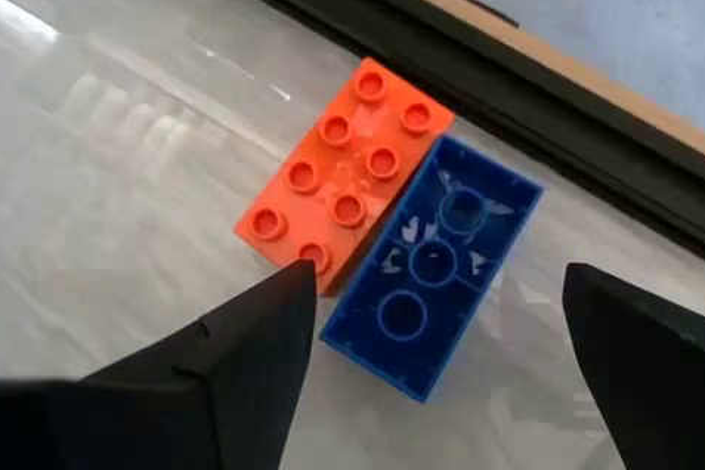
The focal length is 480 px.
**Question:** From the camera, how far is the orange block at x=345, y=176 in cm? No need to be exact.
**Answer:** Roughly 14 centimeters.

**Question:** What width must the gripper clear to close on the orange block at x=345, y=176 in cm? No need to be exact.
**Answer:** 3 centimeters or so.

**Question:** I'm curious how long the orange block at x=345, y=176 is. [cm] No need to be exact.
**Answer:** It's about 6 centimeters long.

